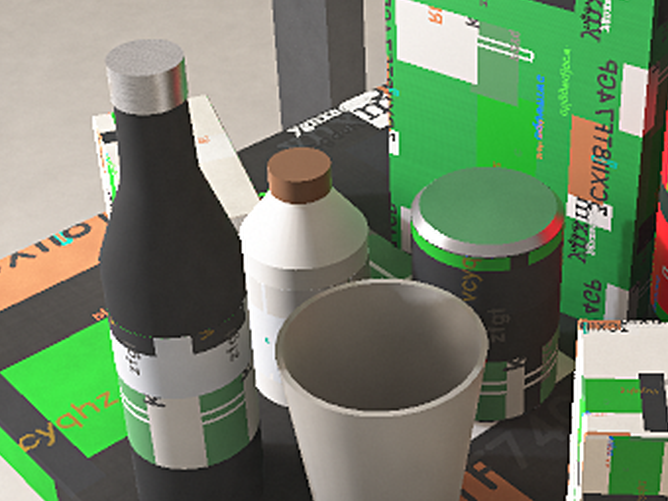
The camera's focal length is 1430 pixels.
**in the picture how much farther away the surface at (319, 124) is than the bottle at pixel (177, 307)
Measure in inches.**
About 14.3 inches

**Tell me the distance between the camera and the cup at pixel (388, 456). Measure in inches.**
About 23.4 inches

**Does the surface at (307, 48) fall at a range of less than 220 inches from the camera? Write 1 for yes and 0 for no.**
1

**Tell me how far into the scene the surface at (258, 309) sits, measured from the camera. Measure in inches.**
About 27.9 inches

